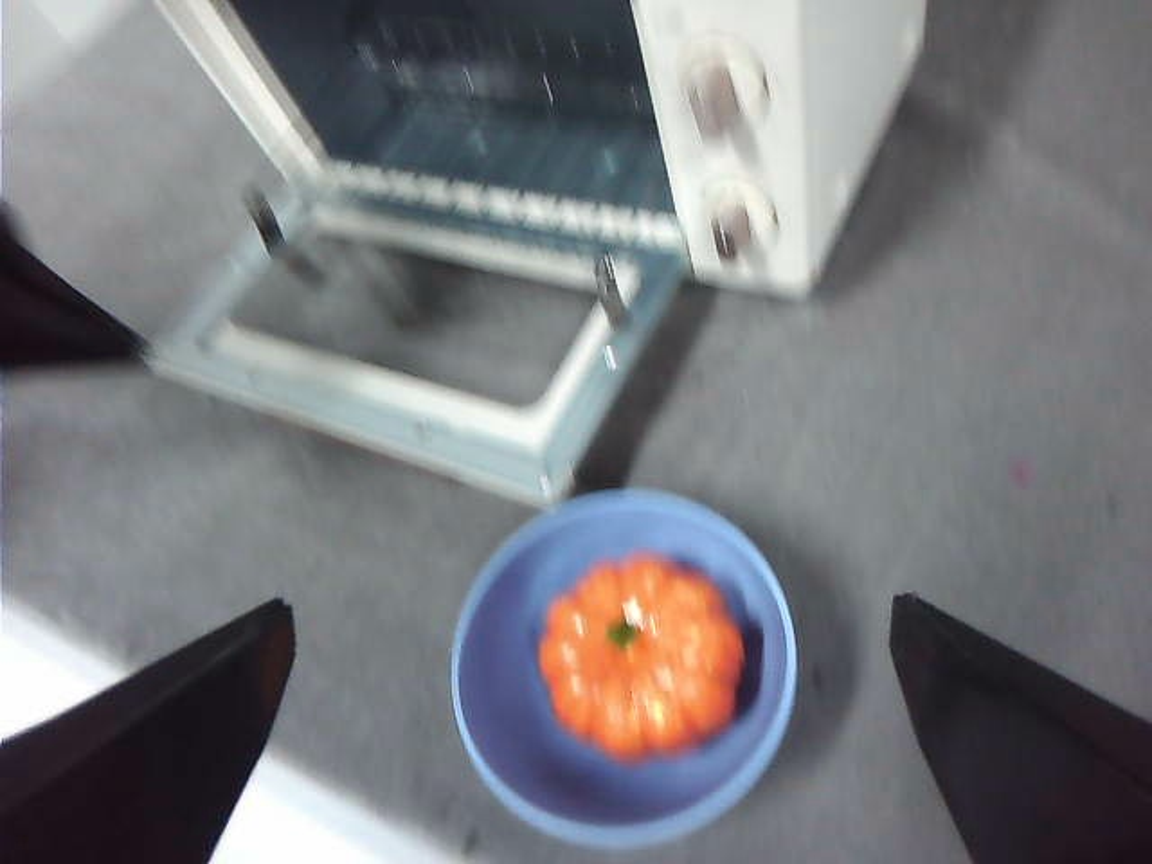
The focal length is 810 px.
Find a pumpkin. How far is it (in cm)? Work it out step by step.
Position in the image: (638, 654)
Edges: (610, 562), (674, 752)
Apparent size = √((674 - 610)² + (752 - 562)²) = 200 px
Real size ≈ 7.7 cm
Depth = focal length × real size / apparent size = 810 × 7.7 / 200 = 31.2 cm
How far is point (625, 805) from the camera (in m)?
0.310
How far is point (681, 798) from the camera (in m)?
0.307
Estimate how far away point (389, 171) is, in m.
0.528
